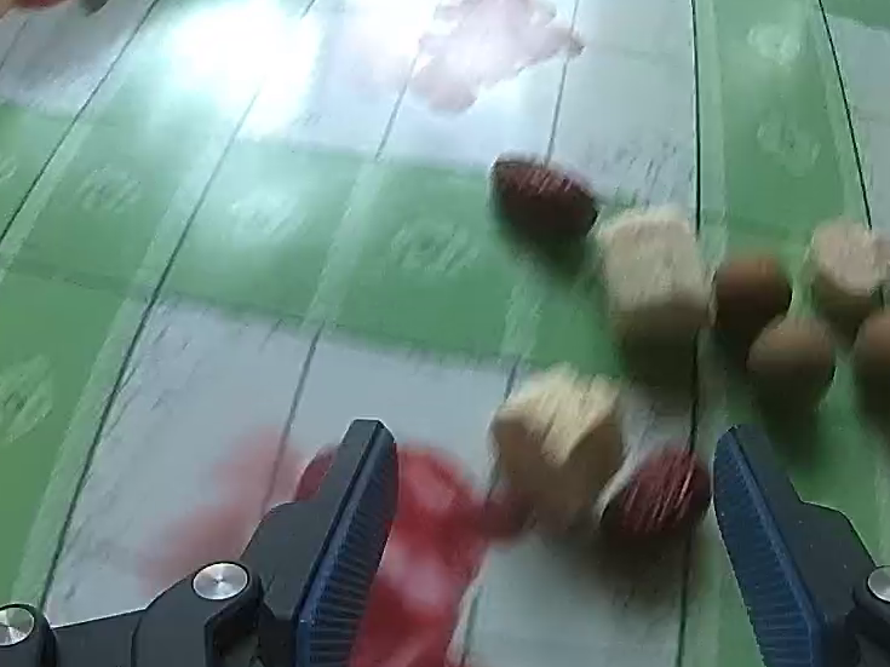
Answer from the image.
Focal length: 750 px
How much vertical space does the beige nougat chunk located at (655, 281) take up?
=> Approximately 2.5 centimeters.
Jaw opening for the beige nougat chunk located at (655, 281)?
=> Approximately 2.5 centimeters.
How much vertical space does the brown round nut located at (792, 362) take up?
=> Approximately 2.0 centimeters.
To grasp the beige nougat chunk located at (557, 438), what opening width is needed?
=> Approximately 2.8 centimeters.
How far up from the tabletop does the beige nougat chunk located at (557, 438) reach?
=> Approximately 2.7 centimeters.
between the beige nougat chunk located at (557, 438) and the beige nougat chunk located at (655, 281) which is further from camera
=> The beige nougat chunk located at (655, 281).
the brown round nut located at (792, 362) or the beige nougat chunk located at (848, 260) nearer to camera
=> The brown round nut.
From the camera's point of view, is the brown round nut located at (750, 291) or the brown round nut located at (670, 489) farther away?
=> The brown round nut located at (750, 291).
